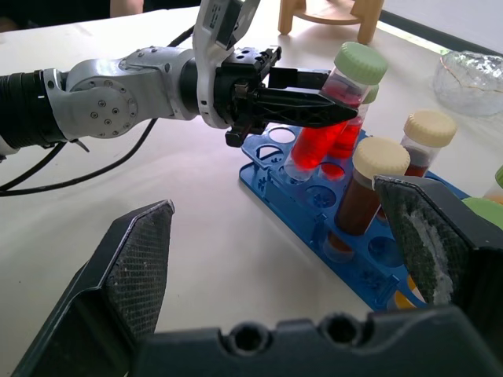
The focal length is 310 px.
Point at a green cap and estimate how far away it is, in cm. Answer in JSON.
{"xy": [360, 60], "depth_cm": 20.4}
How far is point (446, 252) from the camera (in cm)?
6.5
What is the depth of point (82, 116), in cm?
23.5
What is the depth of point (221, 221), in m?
0.30
